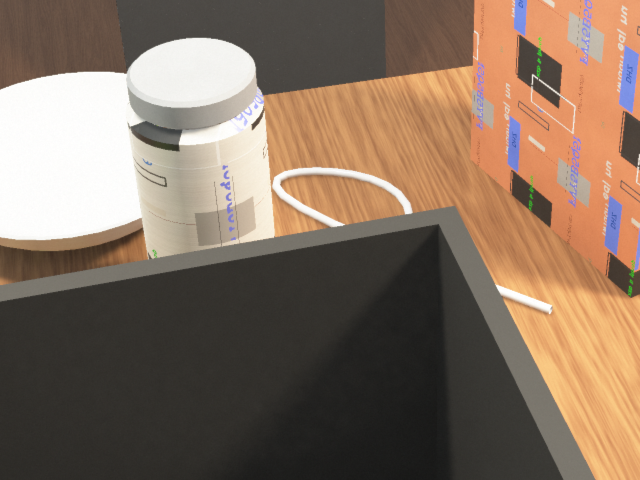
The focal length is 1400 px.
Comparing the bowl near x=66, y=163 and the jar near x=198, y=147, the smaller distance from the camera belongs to the jar.
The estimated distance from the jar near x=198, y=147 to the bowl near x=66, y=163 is two hundred forty-one millimetres.
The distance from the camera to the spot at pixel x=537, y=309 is seven hundred twenty-seven millimetres.
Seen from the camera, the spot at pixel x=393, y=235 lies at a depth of five hundred ten millimetres.
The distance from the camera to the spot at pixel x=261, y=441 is five hundred fifty-nine millimetres.
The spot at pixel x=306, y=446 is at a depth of five hundred sixty-six millimetres.
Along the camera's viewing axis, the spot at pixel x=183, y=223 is six hundred fifty-four millimetres out.
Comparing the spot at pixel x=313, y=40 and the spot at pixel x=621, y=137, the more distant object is the spot at pixel x=313, y=40.
